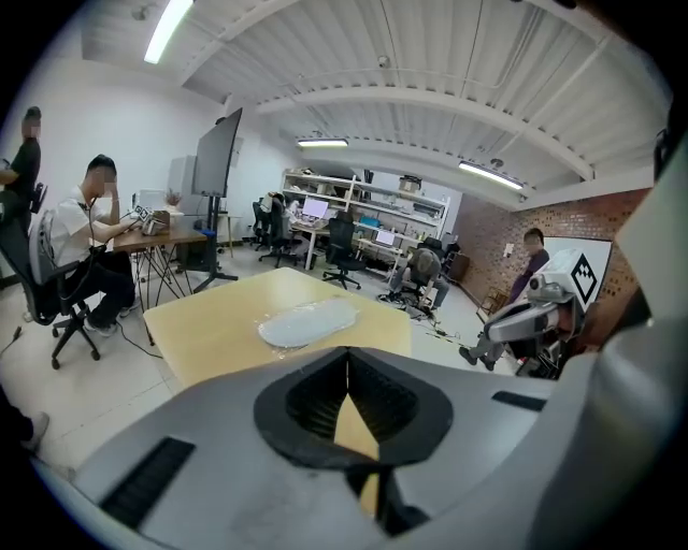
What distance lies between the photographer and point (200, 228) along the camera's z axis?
1.420 meters

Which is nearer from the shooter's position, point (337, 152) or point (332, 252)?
point (332, 252)

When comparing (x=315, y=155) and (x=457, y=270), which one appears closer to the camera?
(x=315, y=155)

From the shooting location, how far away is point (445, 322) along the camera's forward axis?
225.6cm

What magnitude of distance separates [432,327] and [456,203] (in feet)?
22.852

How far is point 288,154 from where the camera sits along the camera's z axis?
3.556 metres

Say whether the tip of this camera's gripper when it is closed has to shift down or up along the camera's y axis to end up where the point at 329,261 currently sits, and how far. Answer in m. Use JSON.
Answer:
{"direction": "up", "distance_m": 0.171}

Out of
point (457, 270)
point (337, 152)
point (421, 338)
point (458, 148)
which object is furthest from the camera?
point (457, 270)

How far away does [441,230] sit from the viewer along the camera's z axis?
9.482 feet

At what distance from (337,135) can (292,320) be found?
14.044 ft

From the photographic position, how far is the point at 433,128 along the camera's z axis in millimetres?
1972

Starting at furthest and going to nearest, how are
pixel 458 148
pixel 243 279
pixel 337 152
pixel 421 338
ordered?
pixel 337 152
pixel 458 148
pixel 421 338
pixel 243 279

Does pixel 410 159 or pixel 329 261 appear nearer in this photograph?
pixel 329 261

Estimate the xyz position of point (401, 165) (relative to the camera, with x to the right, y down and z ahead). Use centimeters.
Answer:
(123.7, -230.0, 314.2)

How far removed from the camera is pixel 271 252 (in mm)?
3058

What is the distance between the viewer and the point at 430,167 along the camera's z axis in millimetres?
2928

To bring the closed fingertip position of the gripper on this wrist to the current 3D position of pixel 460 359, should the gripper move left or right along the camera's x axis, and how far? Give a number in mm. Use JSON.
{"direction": "right", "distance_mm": 1308}

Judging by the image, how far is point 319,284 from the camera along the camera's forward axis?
706 millimetres

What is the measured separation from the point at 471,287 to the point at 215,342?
5725 mm

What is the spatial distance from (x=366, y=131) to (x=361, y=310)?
370.3cm

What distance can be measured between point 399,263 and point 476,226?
410.5 cm

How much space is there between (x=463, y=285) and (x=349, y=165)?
16.760ft

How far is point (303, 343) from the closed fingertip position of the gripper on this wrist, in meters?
0.274

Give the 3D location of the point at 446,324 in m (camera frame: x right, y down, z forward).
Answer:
(1.556, 0.859, 2.198)

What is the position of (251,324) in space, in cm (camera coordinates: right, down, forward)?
(-23.6, 13.9, 36.1)

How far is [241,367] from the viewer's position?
245 mm

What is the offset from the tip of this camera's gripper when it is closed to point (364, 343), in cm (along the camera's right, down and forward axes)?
(4.4, 14.5, 30.1)
